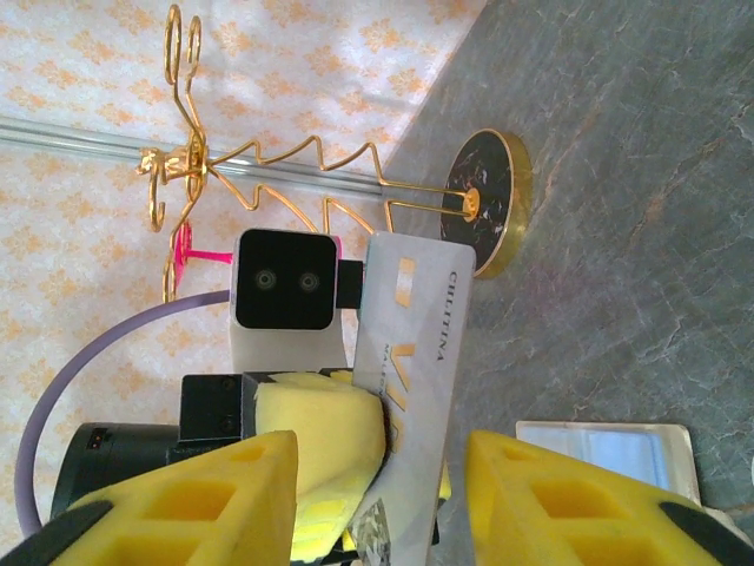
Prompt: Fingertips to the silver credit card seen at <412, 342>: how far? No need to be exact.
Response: about 1 inch

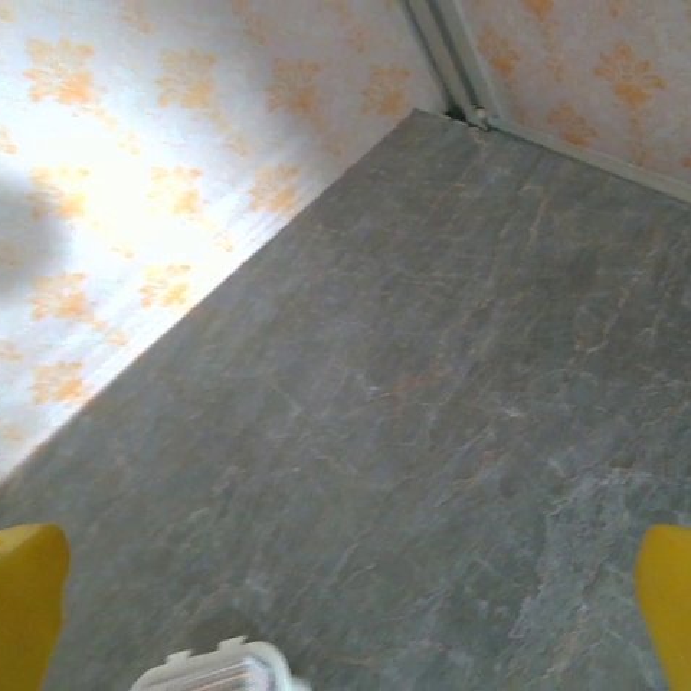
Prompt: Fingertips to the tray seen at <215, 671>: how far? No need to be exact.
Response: about 8 inches

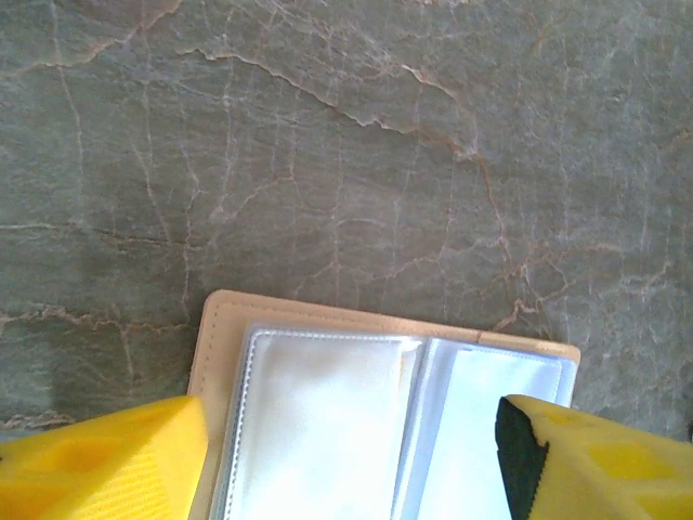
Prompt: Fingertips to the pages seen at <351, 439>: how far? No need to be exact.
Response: about 2 inches

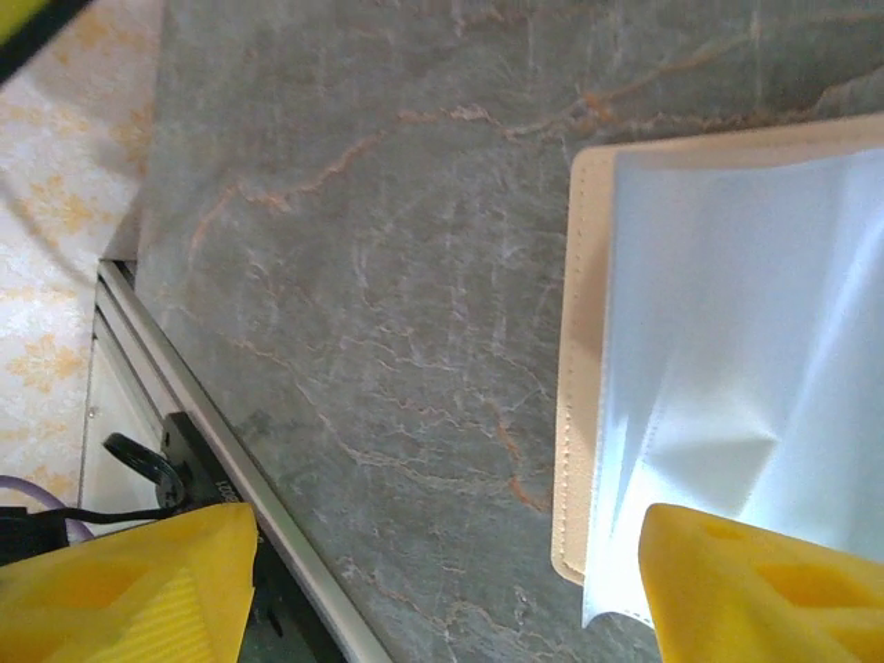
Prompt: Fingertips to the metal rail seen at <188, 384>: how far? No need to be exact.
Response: about 12 inches

